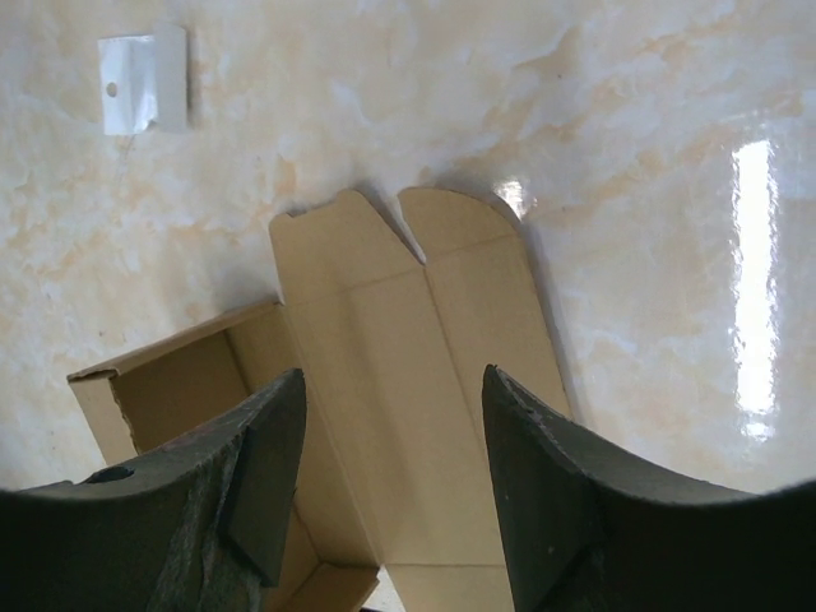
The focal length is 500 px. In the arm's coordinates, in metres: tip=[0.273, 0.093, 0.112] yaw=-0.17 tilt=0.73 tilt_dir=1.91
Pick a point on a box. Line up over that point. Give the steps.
Box: pixel (392, 334)
Where the gripper would land: (480, 307)
Offset right in the picture: about -0.048 m
Offset up in the picture: about -0.020 m
Picture right, in the arm's axes = (cos(yaw), sin(yaw)) = (cos(-0.17), sin(-0.17)) = (0.986, -0.169)
Picture up, in the arm's axes = (-sin(yaw), cos(yaw)) = (0.169, 0.986)
Move = offset right * picture right + offset up * picture up = -0.048 * (0.986, -0.169) + (-0.020) * (0.169, 0.986) = (-0.051, -0.012) m
Target = tip + move = (0.273, 0.093) + (-0.051, -0.012) = (0.222, 0.081) m
Distance to move = sqrt((-0.051)^2 + (-0.012)^2) = 0.052 m
Lined up already (within 0.02 m)? 0.052 >= 0.02, so no
